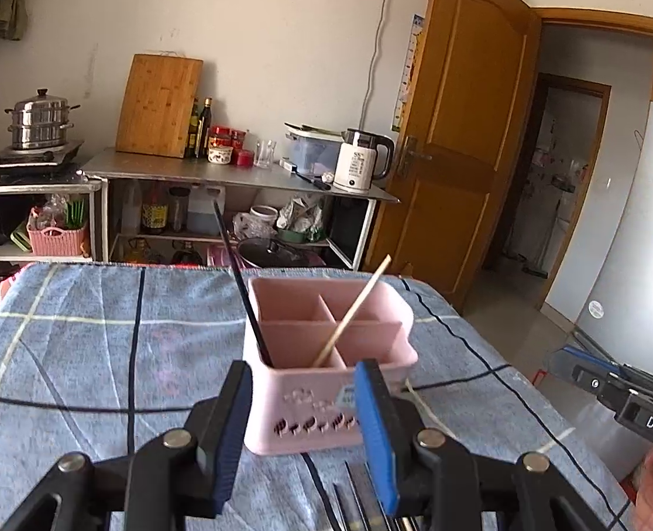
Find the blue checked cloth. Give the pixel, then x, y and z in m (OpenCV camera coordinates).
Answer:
[72, 343], at (-0.304, 0.093, 0.348)

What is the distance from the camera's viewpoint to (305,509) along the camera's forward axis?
0.840 feet

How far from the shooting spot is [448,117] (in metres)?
1.49

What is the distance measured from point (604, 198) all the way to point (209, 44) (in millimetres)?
2795

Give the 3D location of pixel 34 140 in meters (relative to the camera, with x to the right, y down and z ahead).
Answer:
(-1.013, -0.457, 0.897)

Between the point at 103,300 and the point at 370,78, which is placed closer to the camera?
the point at 103,300

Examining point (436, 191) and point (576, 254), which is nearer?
point (436, 191)

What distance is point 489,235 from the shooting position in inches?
76.52

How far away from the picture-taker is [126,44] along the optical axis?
3.760 ft

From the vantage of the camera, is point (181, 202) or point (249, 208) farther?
point (249, 208)

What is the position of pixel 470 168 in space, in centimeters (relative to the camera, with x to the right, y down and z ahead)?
(72.6, -48.6, 166.9)

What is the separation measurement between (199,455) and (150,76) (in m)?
1.59

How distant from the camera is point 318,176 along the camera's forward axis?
1.48 meters

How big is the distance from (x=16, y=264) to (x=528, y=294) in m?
3.73

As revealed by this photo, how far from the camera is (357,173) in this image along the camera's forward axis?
134.0 centimetres

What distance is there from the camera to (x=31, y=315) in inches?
14.21

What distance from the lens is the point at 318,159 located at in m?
1.50

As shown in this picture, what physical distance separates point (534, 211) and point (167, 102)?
360.6 centimetres
